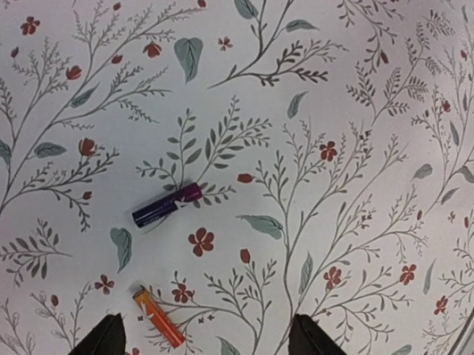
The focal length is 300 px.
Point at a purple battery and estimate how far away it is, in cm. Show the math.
Position in the image: (165, 205)
Edge pixels: (134, 222), (200, 187)
Size in pixels = sqrt((200 - 134)**2 + (222 - 187)**2) = 75 px
Physical size ~ 4.4 cm
Depth = focal length * physical size / size in pixels = 300 * 4.4 / 75 = 17.6 cm
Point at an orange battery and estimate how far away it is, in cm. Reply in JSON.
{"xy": [157, 317], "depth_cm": 17.2}
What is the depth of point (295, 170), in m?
0.194
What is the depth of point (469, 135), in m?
0.215
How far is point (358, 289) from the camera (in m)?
0.193
